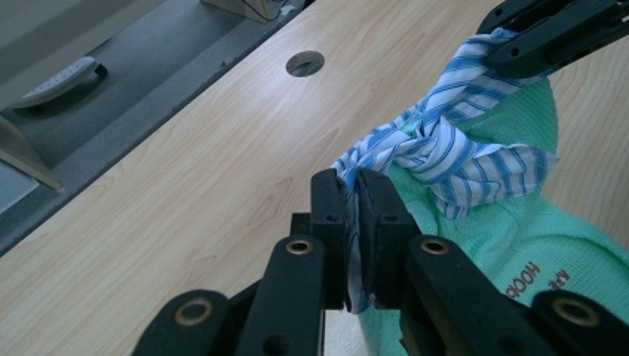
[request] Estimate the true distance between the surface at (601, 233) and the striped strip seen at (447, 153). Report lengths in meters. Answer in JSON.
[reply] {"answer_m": 0.194}
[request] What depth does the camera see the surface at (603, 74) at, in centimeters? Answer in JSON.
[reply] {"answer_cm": 30.4}
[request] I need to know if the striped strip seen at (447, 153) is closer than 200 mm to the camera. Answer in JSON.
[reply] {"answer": true}
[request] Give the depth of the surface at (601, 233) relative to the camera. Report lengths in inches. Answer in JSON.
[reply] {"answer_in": 8.5}
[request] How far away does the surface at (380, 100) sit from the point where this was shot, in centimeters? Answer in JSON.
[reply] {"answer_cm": 34.1}
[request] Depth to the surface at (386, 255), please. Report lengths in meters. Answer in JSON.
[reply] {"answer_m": 0.075}
